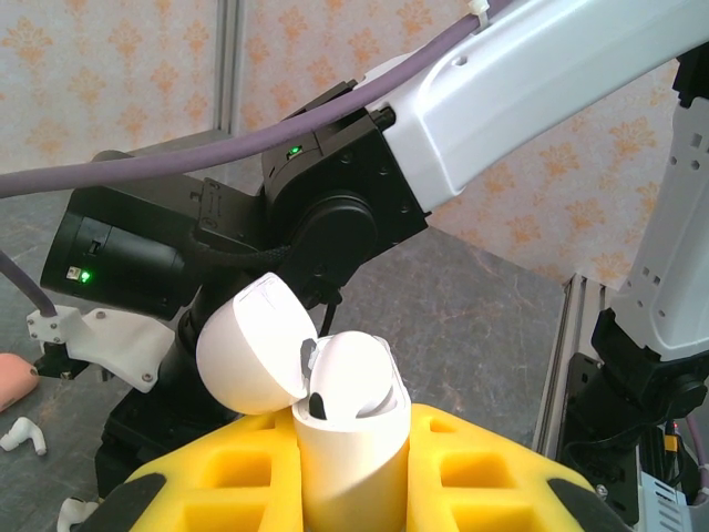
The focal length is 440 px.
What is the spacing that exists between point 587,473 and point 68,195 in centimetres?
67.9

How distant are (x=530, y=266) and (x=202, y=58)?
69.5cm

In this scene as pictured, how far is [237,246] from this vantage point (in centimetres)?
19.7

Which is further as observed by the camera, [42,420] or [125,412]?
[42,420]

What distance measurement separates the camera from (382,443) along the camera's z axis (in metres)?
0.069

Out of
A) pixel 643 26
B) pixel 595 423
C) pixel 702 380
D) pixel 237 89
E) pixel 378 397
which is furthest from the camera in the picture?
pixel 237 89

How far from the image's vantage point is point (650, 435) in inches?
17.87

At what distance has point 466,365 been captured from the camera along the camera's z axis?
48.5cm

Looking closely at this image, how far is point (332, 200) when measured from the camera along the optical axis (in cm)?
17.9

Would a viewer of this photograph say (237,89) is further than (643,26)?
Yes

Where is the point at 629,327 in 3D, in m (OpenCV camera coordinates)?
(0.239, 0.051, 0.368)

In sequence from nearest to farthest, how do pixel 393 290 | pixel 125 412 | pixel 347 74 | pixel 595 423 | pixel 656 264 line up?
pixel 125 412, pixel 656 264, pixel 595 423, pixel 393 290, pixel 347 74

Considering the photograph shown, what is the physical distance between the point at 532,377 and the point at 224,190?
0.414 m

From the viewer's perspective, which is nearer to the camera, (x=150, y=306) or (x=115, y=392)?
(x=150, y=306)

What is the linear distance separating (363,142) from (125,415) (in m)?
0.193

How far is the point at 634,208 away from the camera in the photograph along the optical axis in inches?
24.73

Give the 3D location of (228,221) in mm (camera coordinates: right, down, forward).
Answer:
(-57, -22, 205)

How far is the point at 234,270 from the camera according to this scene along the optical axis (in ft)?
0.691

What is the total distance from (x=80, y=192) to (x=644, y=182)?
2.254ft

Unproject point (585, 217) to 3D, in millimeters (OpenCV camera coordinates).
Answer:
(362, -76, 664)

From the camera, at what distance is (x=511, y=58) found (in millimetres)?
172

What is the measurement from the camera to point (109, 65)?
65.1cm

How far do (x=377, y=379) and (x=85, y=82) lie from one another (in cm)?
73.7
